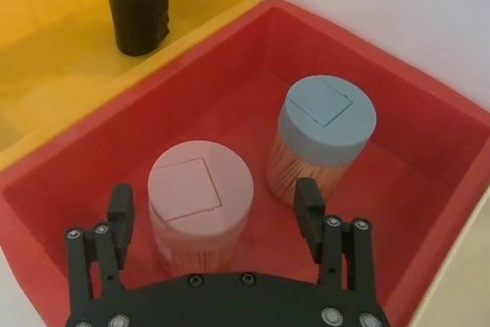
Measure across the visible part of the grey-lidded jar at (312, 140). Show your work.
True size ≈ 4.5 cm
Edges: (278, 123), (352, 160)
Size in the image = √((352 − 278)² + (160 − 123)²) = 83 px
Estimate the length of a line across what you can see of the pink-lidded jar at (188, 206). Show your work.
True size ≈ 4.6 cm
Edges: (150, 210), (251, 202)
Size in the image = √((251 − 150)² + (210 − 202)²) = 101 px
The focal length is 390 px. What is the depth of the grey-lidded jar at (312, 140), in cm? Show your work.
Depth = focal length × true size / size in the image = 390 × 4.5 / 83 = 21.1 cm
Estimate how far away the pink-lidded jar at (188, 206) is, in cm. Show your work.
Depth = focal length × true size / size in the image = 390 × 4.6 / 101 = 17.8 cm
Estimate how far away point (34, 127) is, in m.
0.300
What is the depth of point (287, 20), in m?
0.292
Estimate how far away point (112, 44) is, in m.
0.361
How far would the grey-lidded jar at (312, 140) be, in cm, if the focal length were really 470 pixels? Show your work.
Depth = focal length × true size / size in the image = 470 × 4.5 / 83 = 25.5 cm
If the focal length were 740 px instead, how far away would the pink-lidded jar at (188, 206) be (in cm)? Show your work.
Depth = focal length × true size / size in the image = 740 × 4.6 / 101 = 33.7 cm
